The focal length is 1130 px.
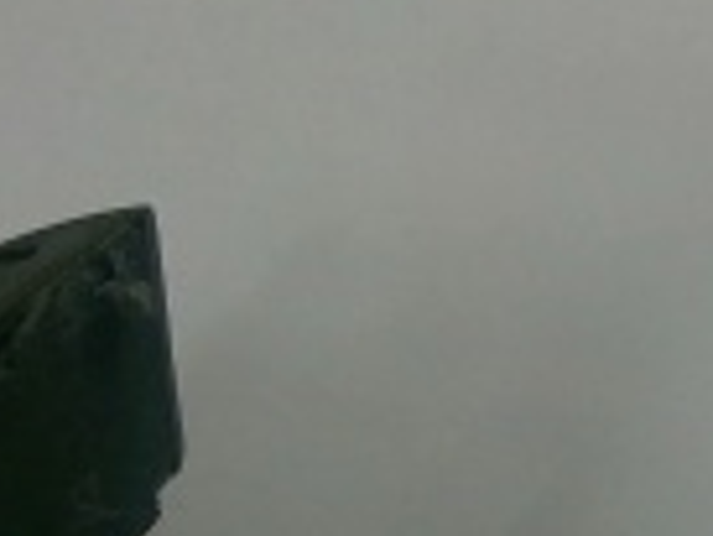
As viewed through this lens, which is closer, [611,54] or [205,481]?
[205,481]

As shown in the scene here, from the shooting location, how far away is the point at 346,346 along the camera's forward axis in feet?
0.507

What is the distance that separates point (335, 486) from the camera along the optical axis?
14.5cm

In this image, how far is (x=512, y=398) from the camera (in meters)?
0.147

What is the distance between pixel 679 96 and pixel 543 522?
2.79 inches

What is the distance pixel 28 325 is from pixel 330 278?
0.082 metres

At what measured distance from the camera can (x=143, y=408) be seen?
0.302ft

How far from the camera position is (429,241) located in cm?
16.2

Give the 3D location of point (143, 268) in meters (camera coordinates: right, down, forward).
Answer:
(-0.016, 0.000, 0.093)

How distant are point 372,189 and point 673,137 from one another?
1.80 inches

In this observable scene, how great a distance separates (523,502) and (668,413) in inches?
0.87

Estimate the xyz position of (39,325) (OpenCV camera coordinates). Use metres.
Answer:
(-0.020, 0.004, 0.081)

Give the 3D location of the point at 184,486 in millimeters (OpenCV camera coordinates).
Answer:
(-20, 27, 148)

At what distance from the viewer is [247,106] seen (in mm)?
179

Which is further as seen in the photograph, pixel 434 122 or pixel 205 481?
pixel 434 122

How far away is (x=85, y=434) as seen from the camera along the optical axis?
0.281ft

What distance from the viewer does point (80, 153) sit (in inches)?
6.98

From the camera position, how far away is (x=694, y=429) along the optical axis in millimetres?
141

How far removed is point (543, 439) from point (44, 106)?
9.2 cm

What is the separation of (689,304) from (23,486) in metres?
0.097
